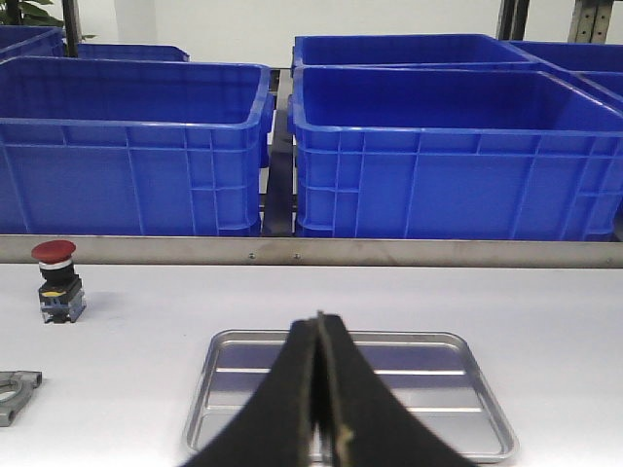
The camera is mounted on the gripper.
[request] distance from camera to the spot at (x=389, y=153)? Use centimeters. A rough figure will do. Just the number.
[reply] 55
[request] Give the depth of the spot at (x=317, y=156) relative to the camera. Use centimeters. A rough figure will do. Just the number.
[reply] 56
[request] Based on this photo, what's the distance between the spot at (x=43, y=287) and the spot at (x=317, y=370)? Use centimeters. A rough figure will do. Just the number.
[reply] 46
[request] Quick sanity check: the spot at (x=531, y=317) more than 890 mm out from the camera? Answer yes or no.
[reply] No.
